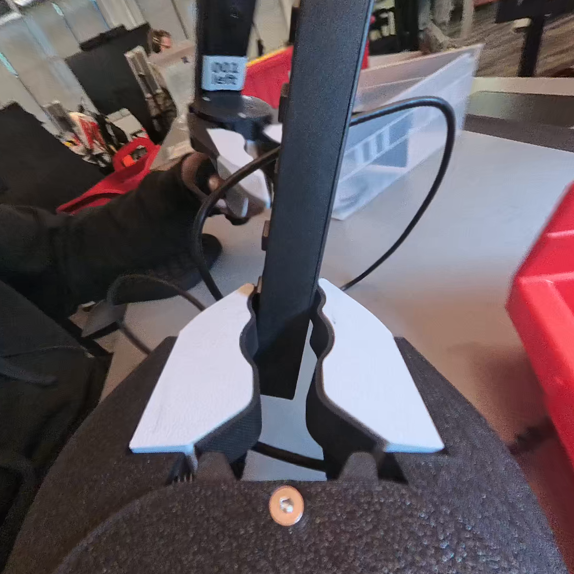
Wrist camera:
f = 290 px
**Estimate how far the spot at pixel x=494, y=48 lies from the spot at pixel x=513, y=496 in the physical scene. Give it in inches.**
209.6

**What is the distance between the camera and the spot at pixel x=60, y=387, in inches?**
10.4

**Can you measure the spot at pixel x=374, y=116 to the spot at pixel x=536, y=386, in inches?**
7.2

**Check if the spot at pixel x=536, y=386 is closer to camera than the spot at pixel x=513, y=496.**
No

**What's the camera depth reading for the spot at pixel x=301, y=183, in inches?**
3.9

**How distant is the spot at pixel x=60, y=387 from the spot at pixel x=301, y=183, in inches?**
11.9

**Between the spot at pixel x=38, y=404 and the spot at pixel x=374, y=116, what's closest to the camera?**
spot at pixel x=374, y=116

**Does the gap between the lens and the spot at pixel x=494, y=48 exceed 70 inches?**
Yes

